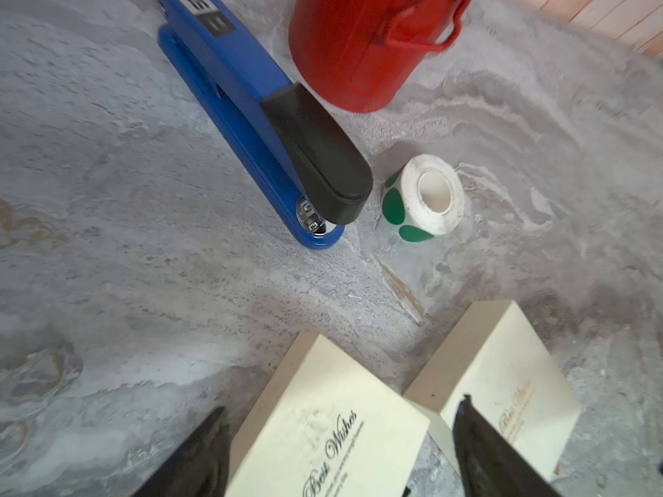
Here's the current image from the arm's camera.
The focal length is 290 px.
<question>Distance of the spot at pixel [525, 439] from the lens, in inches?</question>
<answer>6.9</answer>
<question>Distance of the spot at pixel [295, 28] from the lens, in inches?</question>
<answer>7.6</answer>
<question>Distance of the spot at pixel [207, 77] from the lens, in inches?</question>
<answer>6.6</answer>
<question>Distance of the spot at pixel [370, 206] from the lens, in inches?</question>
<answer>8.2</answer>
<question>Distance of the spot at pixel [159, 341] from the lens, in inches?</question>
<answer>5.9</answer>
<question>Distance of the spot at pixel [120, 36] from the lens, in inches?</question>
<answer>6.7</answer>
